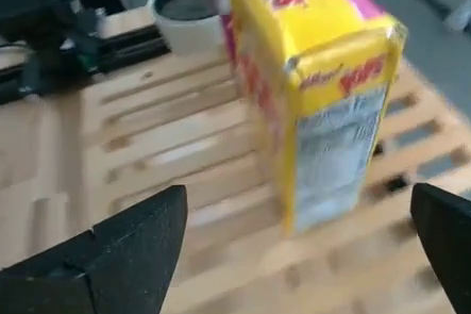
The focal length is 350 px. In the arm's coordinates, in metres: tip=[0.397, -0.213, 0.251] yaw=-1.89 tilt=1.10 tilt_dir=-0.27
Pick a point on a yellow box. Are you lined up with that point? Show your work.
Yellow box: pixel (322, 85)
Spot straight below the gripper: (306, 292)
Gap right in the picture ≈ 0.009 m
Gap up in the picture ≈ 0.027 m
Picture right, in the arm's axes = (cos(yaw), sin(yaw)) = (cos(-1.89), sin(-1.89)) = (-0.314, -0.949)
Picture up, in the arm's axes = (-sin(yaw), cos(yaw)) = (0.949, -0.314)
Move = gap right * picture right + gap up * picture up = 0.009 * (-0.314, -0.949) + 0.027 * (0.949, -0.314) = (0.023, -0.017) m
Target = tip + move = (0.397, -0.213) + (0.023, -0.017) = (0.420, -0.230) m
Distance to move = sqrt(0.023^2 + (-0.017)^2) = 0.029 m
Lined up (within 0.02 m)? 0.029 >= 0.02, so no
